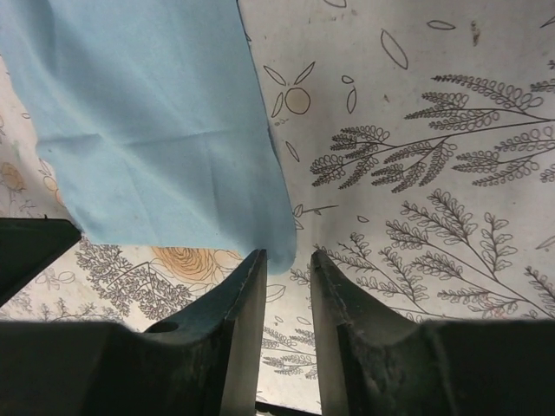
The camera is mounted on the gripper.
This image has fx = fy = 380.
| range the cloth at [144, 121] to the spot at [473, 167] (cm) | 13 |
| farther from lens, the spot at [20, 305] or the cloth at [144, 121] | spot at [20, 305] |
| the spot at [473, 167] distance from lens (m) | 0.11 |
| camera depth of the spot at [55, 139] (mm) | 188 |
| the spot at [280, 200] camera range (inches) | 6 |
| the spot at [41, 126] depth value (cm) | 19 |
